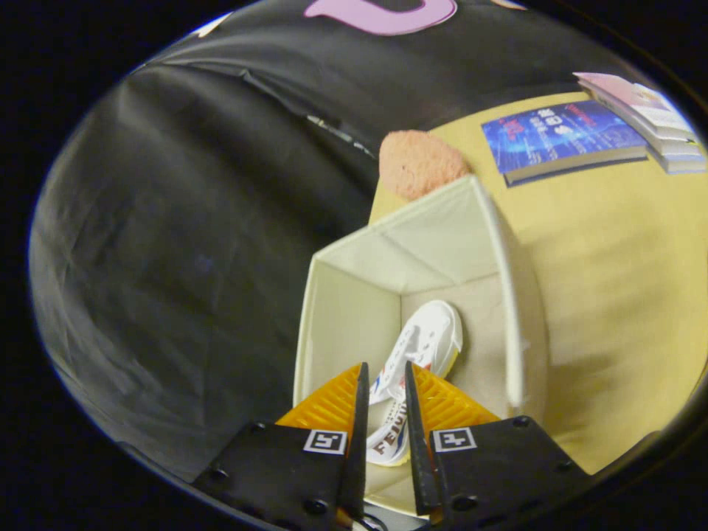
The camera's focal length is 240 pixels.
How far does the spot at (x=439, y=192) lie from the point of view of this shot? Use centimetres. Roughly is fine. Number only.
15
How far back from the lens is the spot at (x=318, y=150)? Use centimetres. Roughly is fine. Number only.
61
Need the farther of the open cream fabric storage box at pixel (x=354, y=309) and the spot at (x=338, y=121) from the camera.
spot at (x=338, y=121)
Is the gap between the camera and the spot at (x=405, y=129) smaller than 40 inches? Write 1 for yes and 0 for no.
1
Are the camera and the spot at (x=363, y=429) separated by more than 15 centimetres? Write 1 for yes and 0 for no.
0
